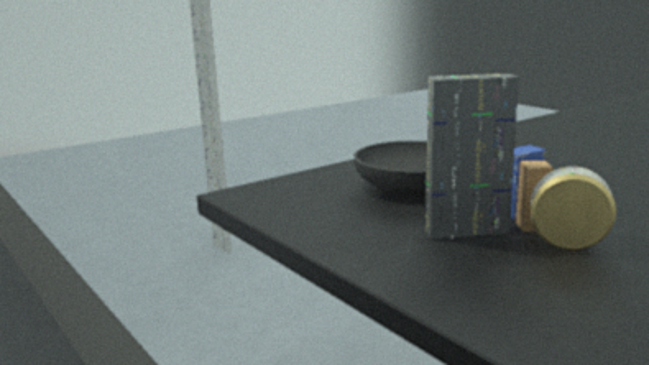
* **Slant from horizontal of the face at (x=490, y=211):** 90 degrees
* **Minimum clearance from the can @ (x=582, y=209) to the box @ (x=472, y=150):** 2.2 centimetres
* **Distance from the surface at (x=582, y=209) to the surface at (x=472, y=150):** 12.9 centimetres
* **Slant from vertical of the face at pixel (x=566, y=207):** 0 degrees
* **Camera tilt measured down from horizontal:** 18 degrees
